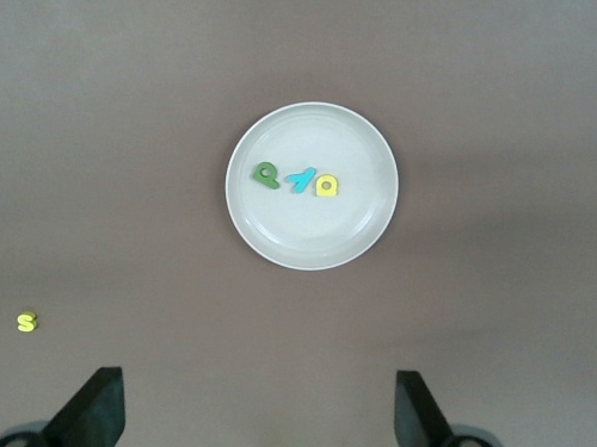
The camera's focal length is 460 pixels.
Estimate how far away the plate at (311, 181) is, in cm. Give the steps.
Real size ≈ 19.7 cm
Edge pixels: (226, 186), (398, 186)
Size in the image = 398 - 226 = 172 px
Depth = focal length · real size / size in the image = 460 · 19.7 / 172 = 52.7 cm
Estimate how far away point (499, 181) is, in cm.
55.6
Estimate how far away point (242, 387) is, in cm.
63.3
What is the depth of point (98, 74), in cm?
51.0
